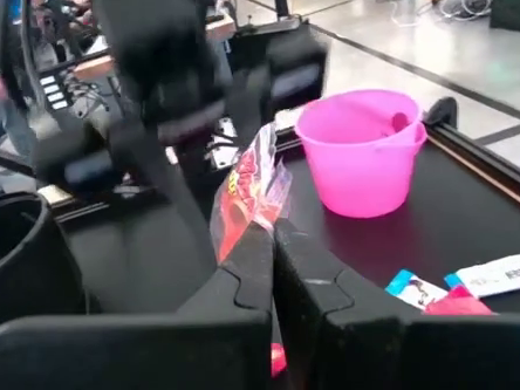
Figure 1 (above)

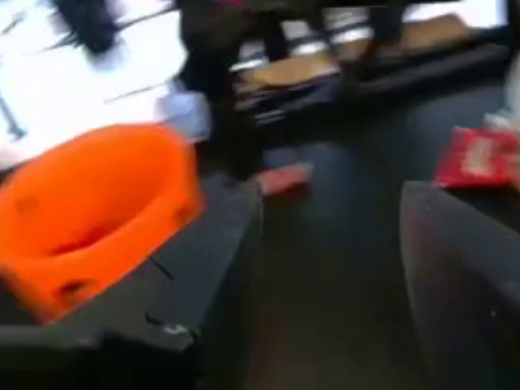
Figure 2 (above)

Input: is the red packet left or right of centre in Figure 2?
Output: right
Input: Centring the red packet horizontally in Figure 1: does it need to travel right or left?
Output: left
